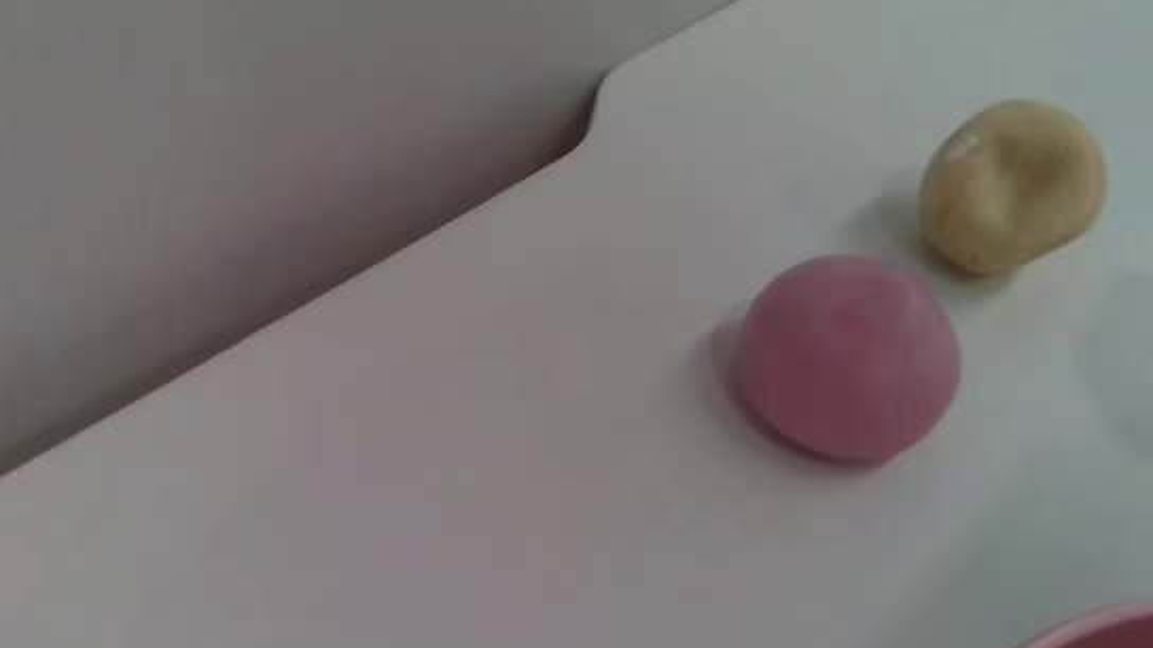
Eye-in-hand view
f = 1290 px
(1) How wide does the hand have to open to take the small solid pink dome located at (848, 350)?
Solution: 6.4 cm
